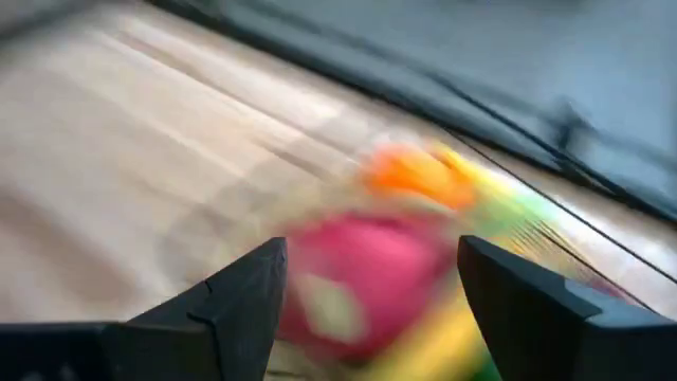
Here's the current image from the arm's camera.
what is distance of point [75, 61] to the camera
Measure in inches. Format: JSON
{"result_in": 17.7}
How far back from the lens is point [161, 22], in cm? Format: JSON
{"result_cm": 50.9}
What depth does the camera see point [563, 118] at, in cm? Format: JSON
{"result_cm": 40.6}
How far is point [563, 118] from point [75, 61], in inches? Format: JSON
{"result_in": 24.6}
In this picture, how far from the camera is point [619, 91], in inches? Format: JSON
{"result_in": 17.0}
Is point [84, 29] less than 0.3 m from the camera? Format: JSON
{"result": false}
